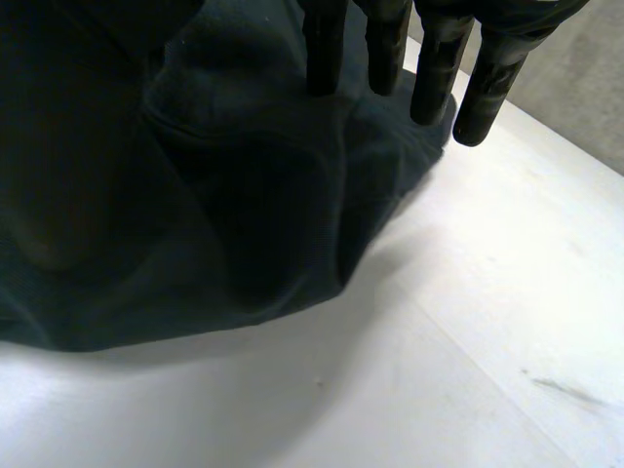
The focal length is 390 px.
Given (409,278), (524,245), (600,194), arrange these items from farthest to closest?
(600,194)
(524,245)
(409,278)

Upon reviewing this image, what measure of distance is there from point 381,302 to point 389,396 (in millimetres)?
48

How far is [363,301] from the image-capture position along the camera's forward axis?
0.189 metres

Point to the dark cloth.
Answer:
(243,195)

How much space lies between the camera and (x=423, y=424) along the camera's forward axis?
0.153 meters

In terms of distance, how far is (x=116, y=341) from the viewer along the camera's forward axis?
0.431ft

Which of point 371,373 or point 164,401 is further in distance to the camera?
point 371,373

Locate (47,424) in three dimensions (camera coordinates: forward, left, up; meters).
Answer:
(0.111, 0.077, -0.057)

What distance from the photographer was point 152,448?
115mm

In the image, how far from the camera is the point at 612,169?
560 mm

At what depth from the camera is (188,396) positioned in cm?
12.9

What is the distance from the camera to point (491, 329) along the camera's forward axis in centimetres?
20.8

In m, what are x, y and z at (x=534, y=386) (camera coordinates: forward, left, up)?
(0.189, -0.112, -0.077)

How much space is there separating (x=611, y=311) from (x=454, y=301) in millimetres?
140

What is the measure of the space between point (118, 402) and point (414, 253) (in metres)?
0.172

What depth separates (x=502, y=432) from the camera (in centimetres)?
16.3

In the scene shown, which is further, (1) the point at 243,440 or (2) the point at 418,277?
(2) the point at 418,277

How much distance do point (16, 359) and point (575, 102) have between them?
70.9 centimetres
